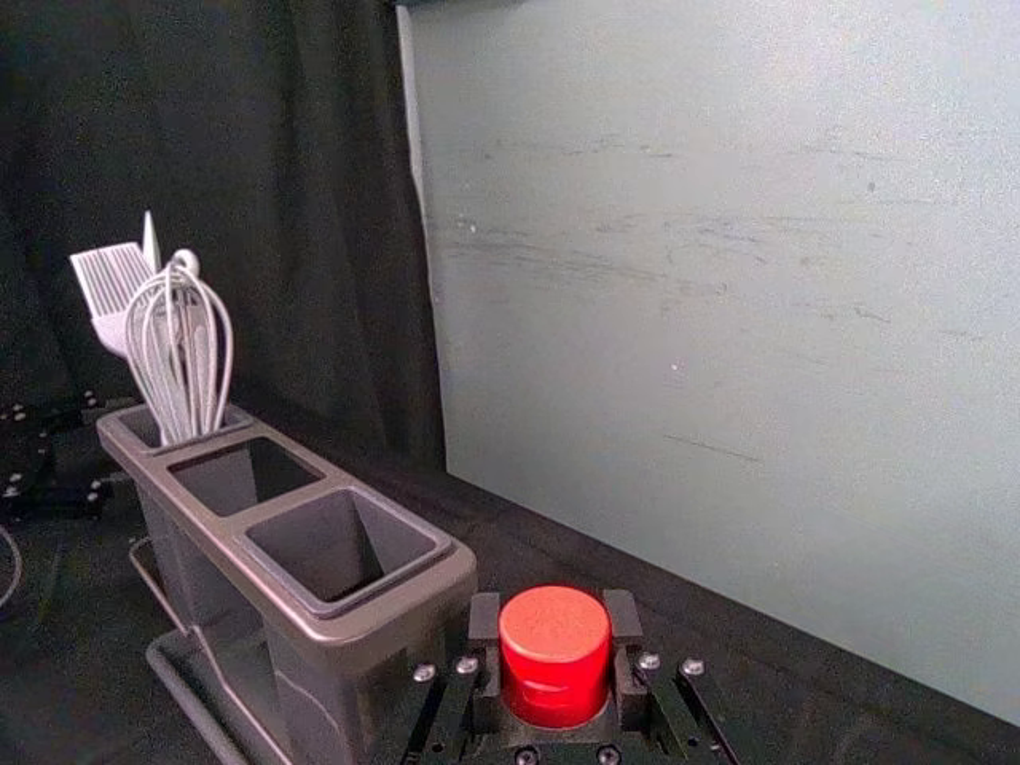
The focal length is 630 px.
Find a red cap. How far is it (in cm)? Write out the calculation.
Location: (553, 628)
Opposite edges: (502, 657), (608, 657)
Apparent size = 608 − 502 = 106 px
Actual size ≈ 2.4 cm
Distance from the camera = focal length × actual size ÷ apparent size = 630 × 2.4 ÷ 106 = 14.3 cm
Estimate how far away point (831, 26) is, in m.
0.534
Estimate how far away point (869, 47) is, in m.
0.520
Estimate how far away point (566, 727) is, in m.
0.140
